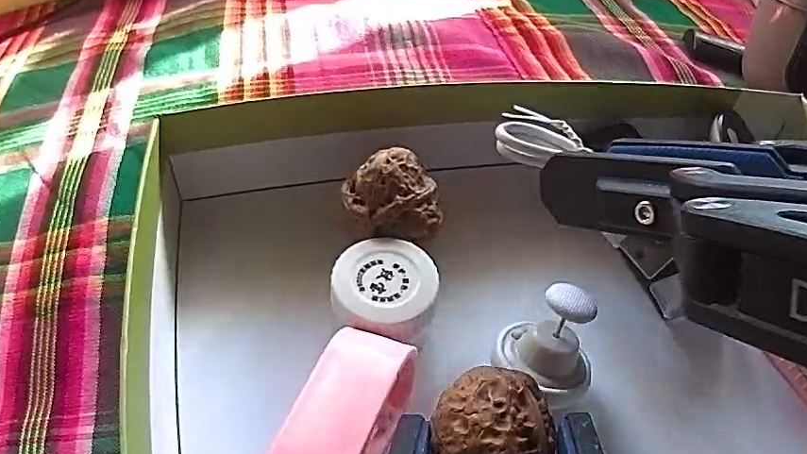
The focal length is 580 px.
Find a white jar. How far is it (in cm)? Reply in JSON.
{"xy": [384, 290], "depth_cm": 13.8}
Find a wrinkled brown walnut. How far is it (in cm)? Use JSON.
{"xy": [493, 445], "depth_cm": 10.8}
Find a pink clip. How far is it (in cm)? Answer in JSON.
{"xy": [337, 431], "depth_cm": 10.9}
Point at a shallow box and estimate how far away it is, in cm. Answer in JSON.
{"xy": [143, 304], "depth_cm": 11.4}
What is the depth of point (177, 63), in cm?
20.9
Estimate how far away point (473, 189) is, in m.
0.188
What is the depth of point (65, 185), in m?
0.161
